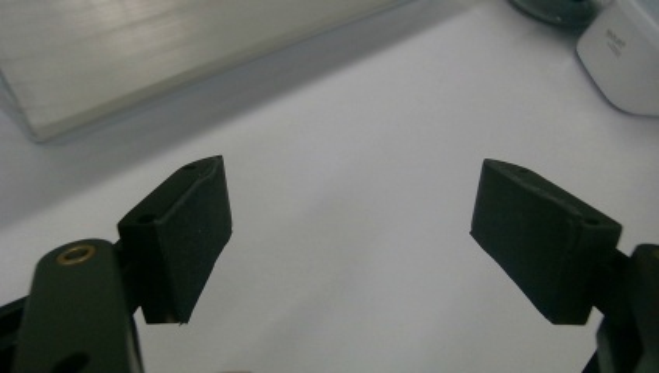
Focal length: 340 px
- Depth reading at the surface at [223, 205]?
- 101 mm.
- is the surface at [348, 246] behind the surface at [564, 320] depth-wise
- Yes.
- Estimate depth: the surface at [417, 271].
- 197 mm.
- Which is at a greater distance from the camera, the surface at [45, 244] or the surface at [160, 237]?
- The surface at [45, 244].
- Estimate depth: the surface at [296, 342].
- 167 mm.
